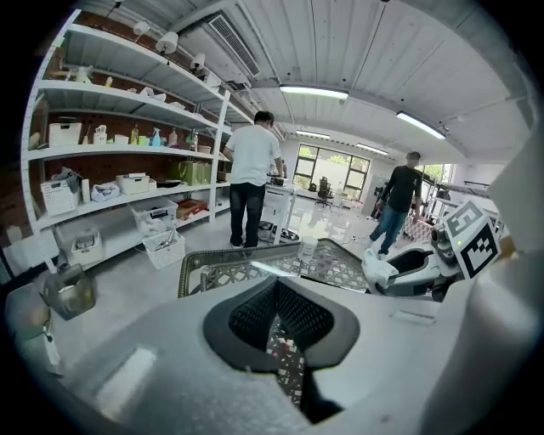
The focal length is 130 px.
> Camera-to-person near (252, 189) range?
1.23 metres.
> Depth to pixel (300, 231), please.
2.32 metres.
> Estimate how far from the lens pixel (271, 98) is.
2.61 metres.
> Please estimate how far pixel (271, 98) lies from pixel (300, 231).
3.36 metres.
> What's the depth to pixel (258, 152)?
1.13 metres.
